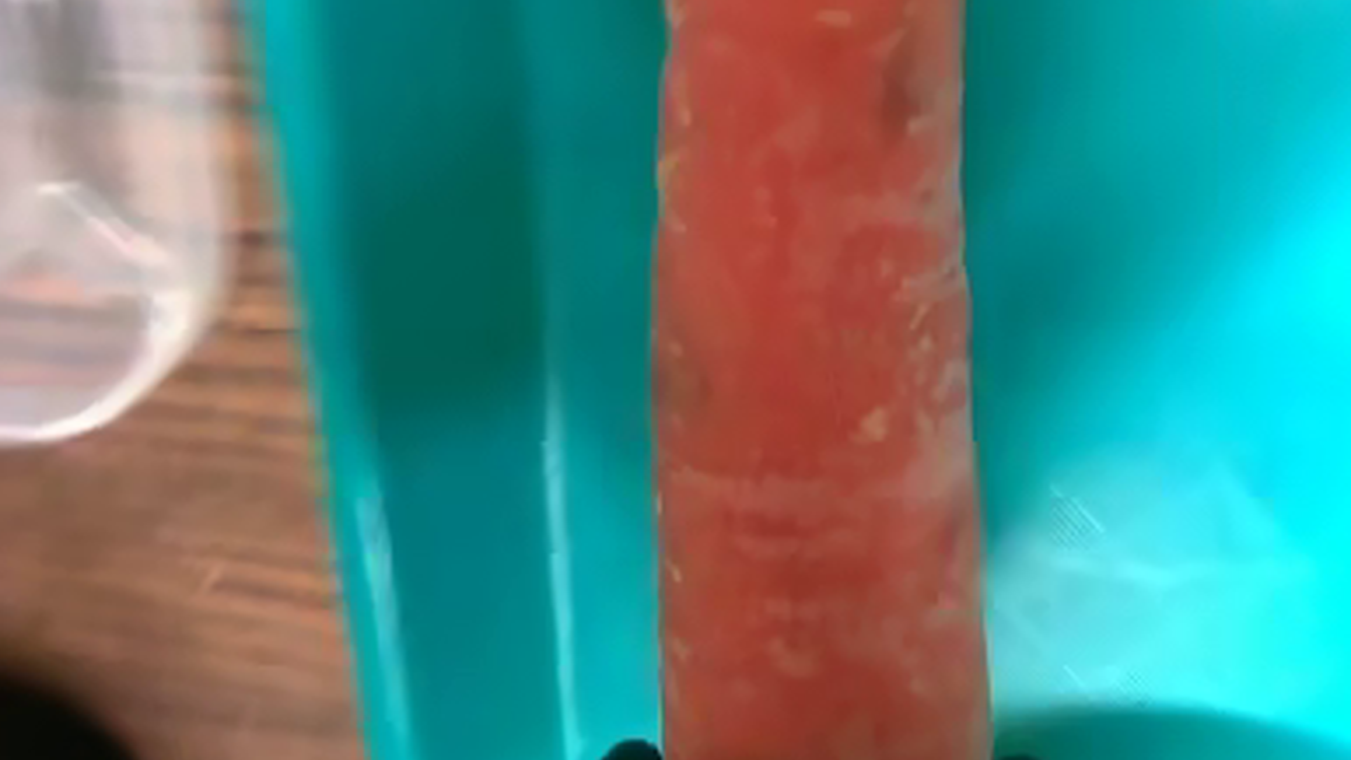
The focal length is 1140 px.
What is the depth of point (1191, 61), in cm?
8.8
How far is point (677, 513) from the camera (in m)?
0.079
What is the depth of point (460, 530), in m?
0.110
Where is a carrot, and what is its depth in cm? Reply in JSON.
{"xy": [813, 401], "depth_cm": 7.5}
